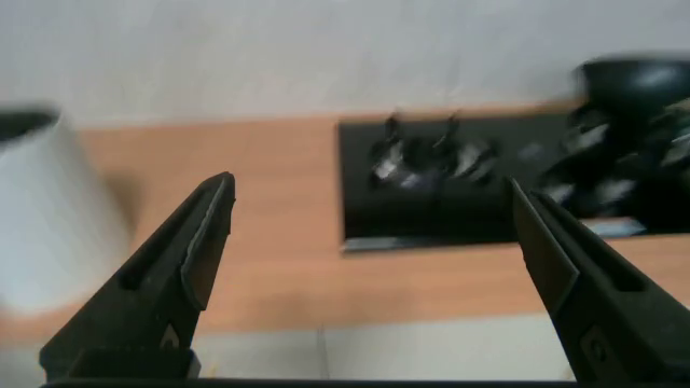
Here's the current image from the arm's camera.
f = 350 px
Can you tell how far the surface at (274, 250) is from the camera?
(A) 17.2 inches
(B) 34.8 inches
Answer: (A)
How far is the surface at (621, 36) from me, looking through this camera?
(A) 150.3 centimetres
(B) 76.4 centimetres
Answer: (B)
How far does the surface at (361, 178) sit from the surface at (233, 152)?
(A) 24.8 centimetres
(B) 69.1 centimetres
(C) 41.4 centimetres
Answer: (A)
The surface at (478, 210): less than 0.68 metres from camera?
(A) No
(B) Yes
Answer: (B)
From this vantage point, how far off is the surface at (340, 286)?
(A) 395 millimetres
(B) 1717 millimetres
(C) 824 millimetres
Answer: (A)
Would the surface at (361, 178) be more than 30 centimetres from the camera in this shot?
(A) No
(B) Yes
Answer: (B)
